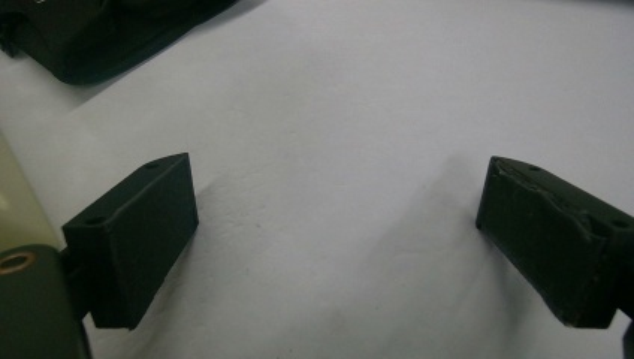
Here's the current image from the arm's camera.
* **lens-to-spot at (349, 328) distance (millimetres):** 87
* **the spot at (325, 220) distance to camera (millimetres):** 100
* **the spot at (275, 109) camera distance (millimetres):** 116
